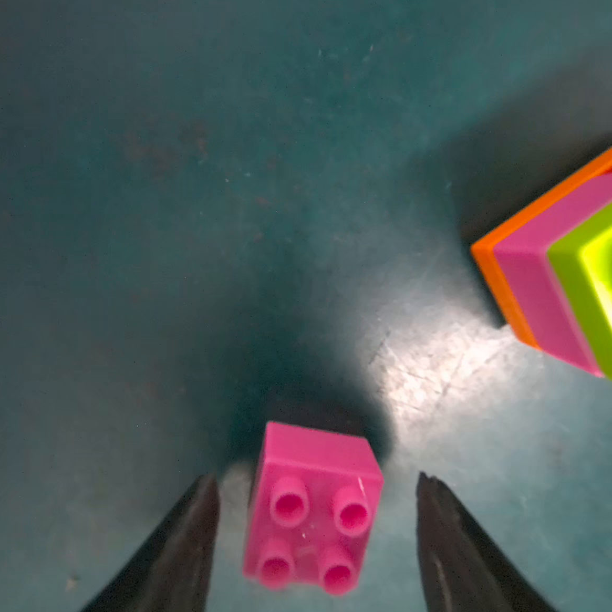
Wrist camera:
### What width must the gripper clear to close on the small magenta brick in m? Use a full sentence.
The real width of the small magenta brick is roughly 0.030 metres.

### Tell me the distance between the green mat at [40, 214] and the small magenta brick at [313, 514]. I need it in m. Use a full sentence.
The 3D distance between the green mat and the small magenta brick comes to 0.098 metres.

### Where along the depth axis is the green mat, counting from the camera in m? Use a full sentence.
In this image, the depth of the green mat is roughly 0.088 metres.

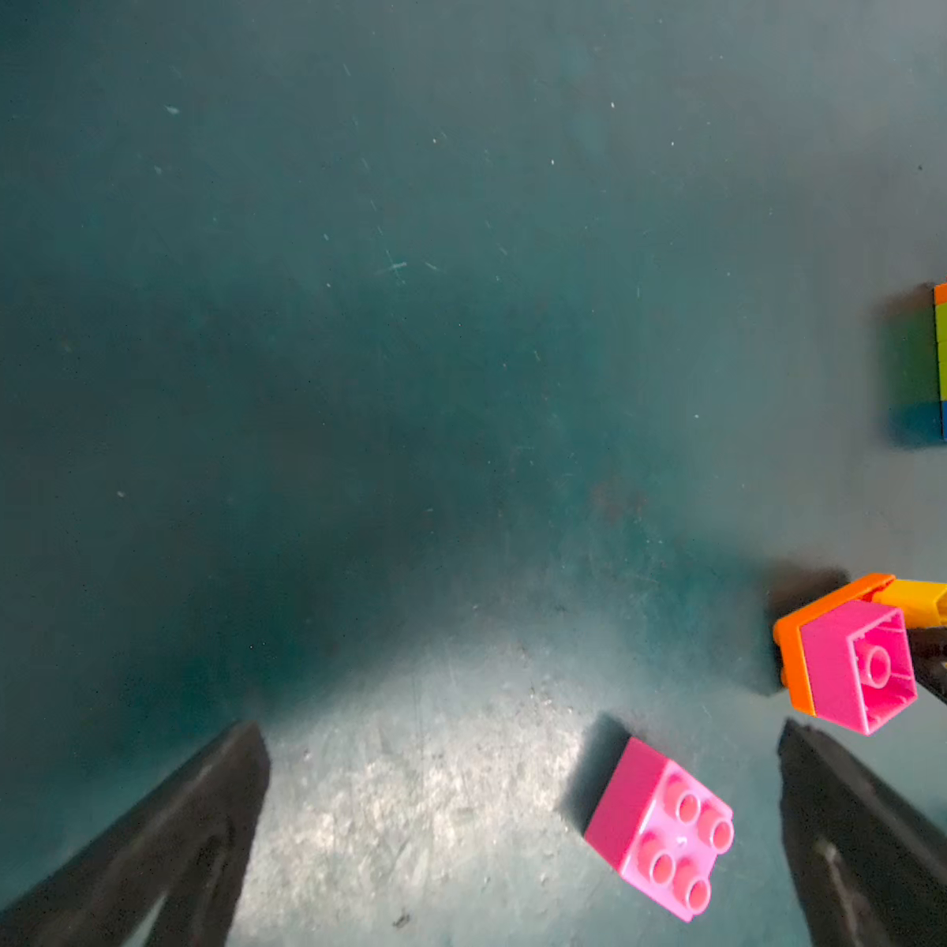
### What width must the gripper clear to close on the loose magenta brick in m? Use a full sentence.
The real width of the loose magenta brick is roughly 0.037 metres.

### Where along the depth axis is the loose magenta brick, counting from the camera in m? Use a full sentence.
In this image, the depth of the loose magenta brick is roughly 0.148 metres.

